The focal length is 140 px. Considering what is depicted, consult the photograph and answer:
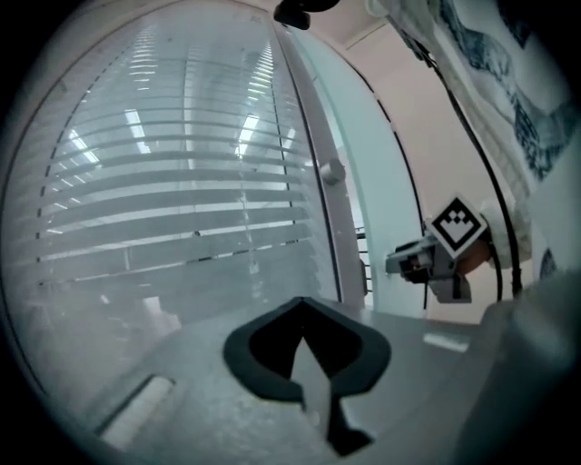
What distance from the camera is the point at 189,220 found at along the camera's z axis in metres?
0.093

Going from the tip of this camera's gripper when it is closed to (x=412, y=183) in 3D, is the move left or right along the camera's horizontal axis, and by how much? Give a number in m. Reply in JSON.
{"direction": "right", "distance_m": 0.699}

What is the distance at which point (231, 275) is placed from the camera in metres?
0.108

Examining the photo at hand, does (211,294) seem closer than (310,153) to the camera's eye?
Yes

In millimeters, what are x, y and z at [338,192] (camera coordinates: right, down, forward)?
(62, -53, 183)

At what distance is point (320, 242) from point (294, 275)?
0.168 feet

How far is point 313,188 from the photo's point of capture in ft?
0.550

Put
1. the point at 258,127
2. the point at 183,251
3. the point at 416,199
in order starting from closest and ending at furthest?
the point at 183,251, the point at 258,127, the point at 416,199

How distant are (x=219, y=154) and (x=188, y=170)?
33mm

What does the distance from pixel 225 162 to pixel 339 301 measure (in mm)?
207

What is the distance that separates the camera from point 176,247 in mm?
85

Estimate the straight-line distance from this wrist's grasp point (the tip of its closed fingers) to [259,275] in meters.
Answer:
0.043

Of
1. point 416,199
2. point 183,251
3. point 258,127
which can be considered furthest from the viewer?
point 416,199

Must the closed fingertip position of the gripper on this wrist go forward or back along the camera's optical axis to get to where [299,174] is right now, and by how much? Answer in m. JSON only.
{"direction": "forward", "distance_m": 0.053}

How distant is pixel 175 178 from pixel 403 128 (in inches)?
48.47

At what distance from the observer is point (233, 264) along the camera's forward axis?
11.0 cm

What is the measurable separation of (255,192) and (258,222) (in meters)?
0.030

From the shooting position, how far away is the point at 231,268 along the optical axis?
108 millimetres

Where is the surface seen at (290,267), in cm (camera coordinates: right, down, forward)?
(-0.4, 4.0, 14.1)

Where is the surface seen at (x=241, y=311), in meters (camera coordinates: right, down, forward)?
(-0.047, 0.074, 0.109)

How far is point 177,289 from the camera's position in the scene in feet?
0.267

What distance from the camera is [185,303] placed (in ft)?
0.272

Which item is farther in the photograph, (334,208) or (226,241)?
(334,208)

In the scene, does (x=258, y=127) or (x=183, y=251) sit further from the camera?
(x=258, y=127)

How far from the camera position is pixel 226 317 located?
0.333 ft

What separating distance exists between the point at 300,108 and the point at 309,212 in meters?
0.176

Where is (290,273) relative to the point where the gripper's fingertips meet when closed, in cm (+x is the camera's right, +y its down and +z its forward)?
(-1.1, -0.7, 3.1)
